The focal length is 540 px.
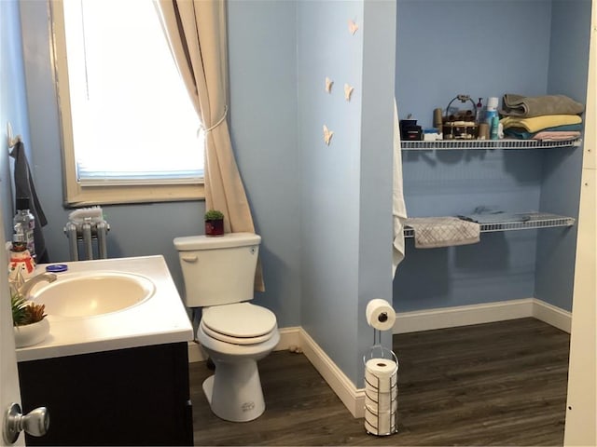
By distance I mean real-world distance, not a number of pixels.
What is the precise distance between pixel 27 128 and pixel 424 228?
220 centimetres

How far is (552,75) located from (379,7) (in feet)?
6.41

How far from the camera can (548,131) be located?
3.40m

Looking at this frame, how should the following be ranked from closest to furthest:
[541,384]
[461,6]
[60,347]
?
[60,347], [541,384], [461,6]

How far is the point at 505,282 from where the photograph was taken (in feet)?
12.7

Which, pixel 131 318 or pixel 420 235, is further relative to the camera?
pixel 420 235

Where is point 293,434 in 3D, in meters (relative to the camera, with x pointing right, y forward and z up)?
(-0.02, 2.44, -0.96)

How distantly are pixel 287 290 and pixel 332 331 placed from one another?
548 mm

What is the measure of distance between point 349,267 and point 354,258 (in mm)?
91

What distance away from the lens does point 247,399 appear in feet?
8.41

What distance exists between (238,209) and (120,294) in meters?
1.11

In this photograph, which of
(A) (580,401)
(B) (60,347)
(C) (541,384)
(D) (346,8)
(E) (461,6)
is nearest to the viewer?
(A) (580,401)

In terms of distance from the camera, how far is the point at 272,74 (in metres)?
3.08

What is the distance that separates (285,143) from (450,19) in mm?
1351

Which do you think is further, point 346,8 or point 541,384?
point 541,384

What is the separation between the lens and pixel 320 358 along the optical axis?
3.02 meters

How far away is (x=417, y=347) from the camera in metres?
3.40

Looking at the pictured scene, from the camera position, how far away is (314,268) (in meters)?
3.07

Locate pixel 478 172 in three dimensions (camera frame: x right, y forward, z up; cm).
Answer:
(121, 363, 34)

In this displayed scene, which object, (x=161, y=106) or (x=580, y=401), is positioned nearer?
(x=580, y=401)

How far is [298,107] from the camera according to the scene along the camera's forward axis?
3.15 m

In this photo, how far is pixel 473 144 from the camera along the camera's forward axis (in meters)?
3.33

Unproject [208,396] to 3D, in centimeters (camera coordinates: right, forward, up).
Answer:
(-46, 275, -88)
